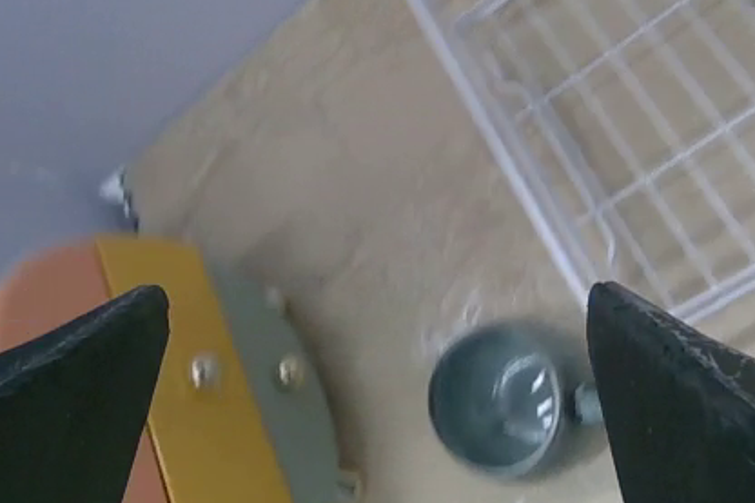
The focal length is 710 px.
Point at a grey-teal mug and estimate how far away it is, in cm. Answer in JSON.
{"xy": [509, 393], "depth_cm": 41.6}
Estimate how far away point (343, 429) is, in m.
0.529
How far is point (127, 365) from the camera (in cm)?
12.6
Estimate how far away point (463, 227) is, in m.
0.519
